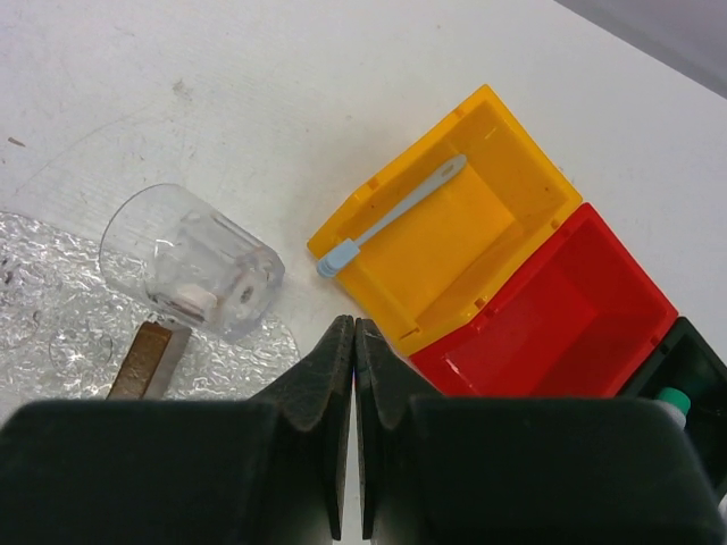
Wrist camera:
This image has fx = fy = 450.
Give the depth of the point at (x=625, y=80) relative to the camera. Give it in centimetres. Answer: approx. 46.2 cm
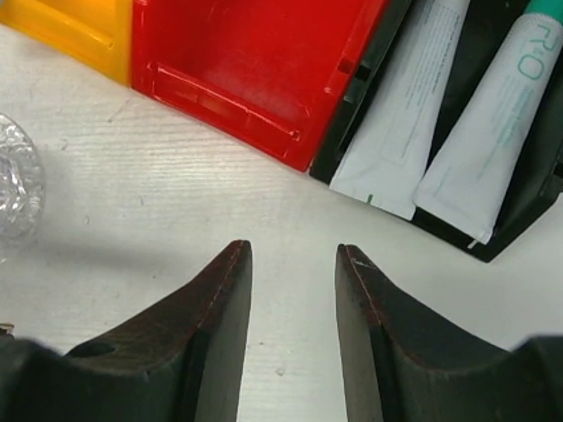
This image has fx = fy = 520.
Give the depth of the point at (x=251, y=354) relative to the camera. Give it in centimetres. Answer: approx. 34.8 cm
